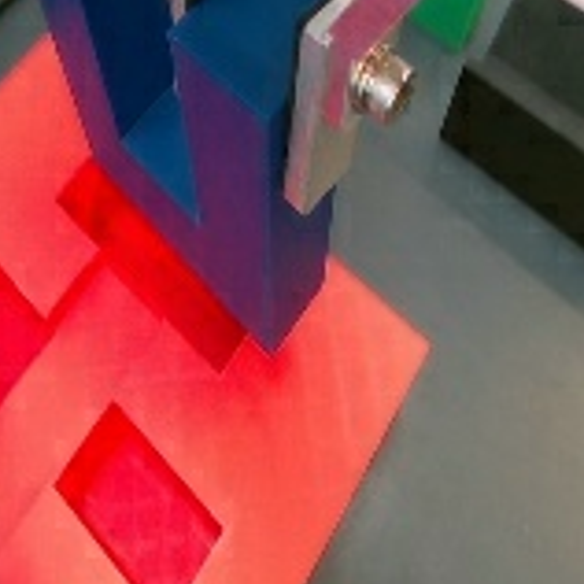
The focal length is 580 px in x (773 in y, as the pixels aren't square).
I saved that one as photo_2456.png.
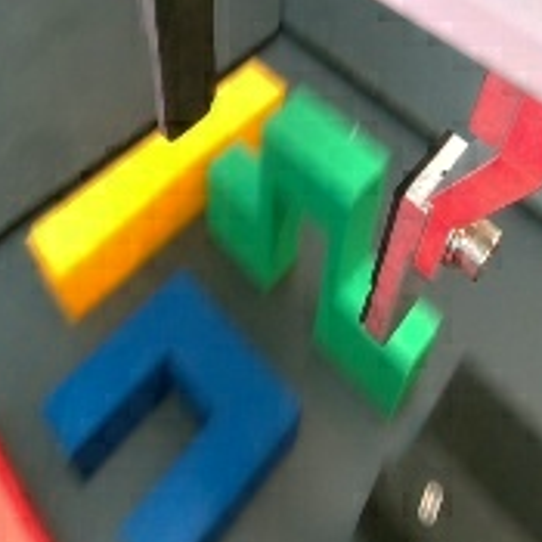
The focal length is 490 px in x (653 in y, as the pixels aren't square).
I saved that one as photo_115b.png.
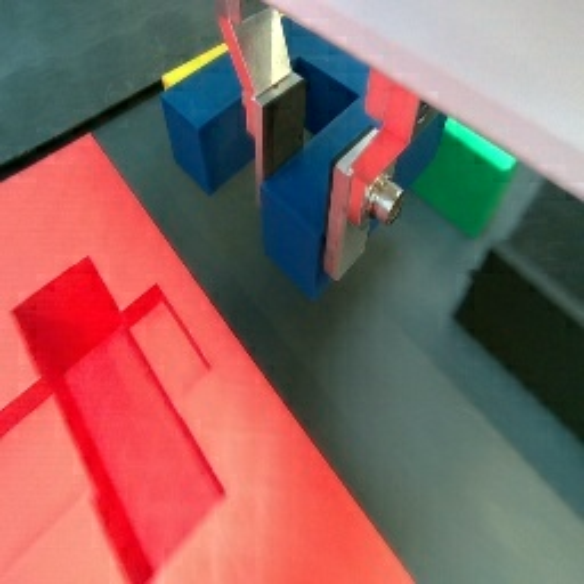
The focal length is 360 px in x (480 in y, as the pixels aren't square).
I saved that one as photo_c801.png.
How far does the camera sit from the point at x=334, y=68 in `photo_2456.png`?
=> About 11.6 centimetres from the camera.
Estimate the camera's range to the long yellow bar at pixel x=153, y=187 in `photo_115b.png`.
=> I'd estimate 31.9 centimetres.
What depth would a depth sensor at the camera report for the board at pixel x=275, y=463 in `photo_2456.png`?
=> The camera is 23.3 centimetres from the board at pixel x=275, y=463 in `photo_2456.png`.
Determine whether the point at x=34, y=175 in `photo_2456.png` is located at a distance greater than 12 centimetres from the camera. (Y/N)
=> Y
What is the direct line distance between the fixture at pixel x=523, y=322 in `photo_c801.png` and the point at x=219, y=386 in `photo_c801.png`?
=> It's about 15.1 centimetres.
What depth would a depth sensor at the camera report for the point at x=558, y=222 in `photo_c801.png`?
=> That's 21.4 centimetres.
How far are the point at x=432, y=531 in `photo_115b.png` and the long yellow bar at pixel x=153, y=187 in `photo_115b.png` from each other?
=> It comes to 22.5 centimetres.
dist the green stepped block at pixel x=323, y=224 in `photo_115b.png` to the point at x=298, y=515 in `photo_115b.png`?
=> About 11.7 centimetres, straight-line.
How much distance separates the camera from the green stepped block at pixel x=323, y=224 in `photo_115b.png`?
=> 25.5 centimetres, roughly.
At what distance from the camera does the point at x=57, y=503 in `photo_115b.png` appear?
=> Around 25.2 centimetres.
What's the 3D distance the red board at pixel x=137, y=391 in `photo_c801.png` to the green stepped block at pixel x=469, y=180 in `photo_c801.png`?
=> Best guess: 21.6 centimetres.
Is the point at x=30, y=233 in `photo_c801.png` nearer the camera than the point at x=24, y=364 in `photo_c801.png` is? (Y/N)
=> N
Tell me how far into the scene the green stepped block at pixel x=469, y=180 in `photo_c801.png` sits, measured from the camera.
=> I'd estimate 22.5 centimetres.
